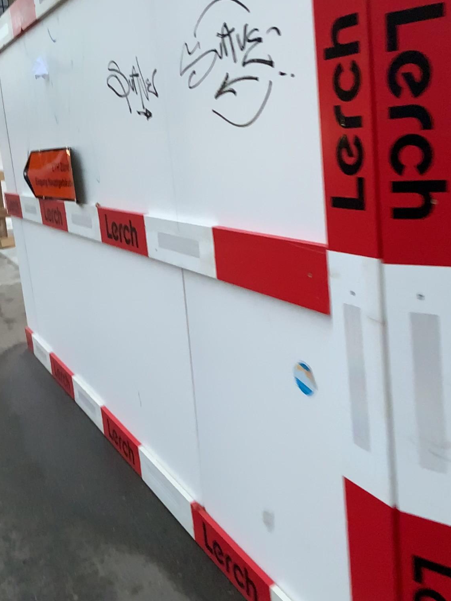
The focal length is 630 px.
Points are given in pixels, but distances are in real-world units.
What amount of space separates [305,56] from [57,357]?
117 inches

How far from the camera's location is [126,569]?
7.09 feet

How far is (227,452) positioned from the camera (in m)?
1.95

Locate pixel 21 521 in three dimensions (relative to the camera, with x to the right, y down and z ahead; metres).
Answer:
(-0.78, 0.84, 2.48)

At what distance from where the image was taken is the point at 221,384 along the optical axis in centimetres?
189

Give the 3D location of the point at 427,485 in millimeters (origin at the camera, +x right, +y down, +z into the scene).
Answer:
(373, 341, 1191)

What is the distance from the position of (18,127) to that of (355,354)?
3155mm

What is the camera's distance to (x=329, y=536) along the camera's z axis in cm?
153

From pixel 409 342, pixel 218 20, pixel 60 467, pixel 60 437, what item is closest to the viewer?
pixel 409 342

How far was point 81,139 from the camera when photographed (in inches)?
104

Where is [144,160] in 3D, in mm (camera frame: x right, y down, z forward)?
(-270, -465, 2078)

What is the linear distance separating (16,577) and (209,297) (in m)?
1.18

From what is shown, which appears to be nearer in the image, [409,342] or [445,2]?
[445,2]

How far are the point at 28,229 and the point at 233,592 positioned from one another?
8.88 feet

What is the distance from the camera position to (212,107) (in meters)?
1.59

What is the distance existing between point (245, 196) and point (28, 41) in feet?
7.35

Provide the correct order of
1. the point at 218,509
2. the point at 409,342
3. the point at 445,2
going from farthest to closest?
the point at 218,509 > the point at 409,342 > the point at 445,2

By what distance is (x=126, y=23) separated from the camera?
6.36ft

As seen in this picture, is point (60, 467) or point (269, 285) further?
point (60, 467)

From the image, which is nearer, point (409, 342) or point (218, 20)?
point (409, 342)

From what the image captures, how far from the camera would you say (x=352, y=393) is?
128 cm

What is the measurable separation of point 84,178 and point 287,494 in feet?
5.44

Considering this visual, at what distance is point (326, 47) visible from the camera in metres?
1.12
